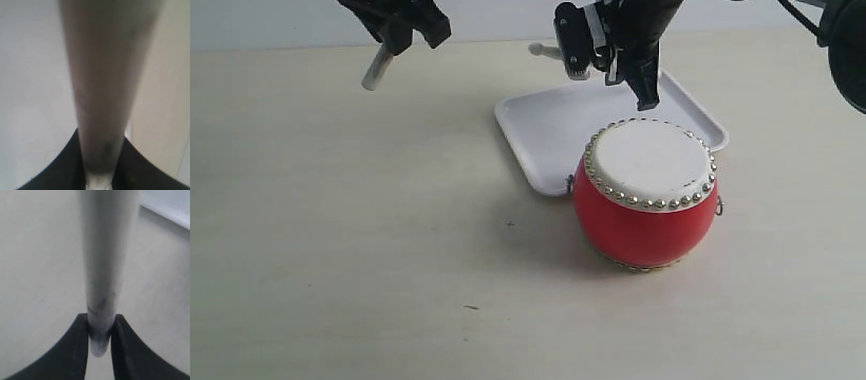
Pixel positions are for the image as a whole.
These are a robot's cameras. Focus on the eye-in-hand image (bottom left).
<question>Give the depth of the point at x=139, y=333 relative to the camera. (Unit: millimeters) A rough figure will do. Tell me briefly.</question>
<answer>309 mm or so.</answer>
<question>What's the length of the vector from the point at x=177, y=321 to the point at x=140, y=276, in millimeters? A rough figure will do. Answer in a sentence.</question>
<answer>It's about 85 mm.</answer>
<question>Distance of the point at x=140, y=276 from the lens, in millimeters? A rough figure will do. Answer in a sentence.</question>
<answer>It's about 296 mm away.</answer>
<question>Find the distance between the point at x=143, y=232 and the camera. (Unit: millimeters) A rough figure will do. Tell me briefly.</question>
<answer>287 mm from the camera.</answer>
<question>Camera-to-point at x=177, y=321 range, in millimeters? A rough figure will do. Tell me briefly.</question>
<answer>Around 291 mm.</answer>
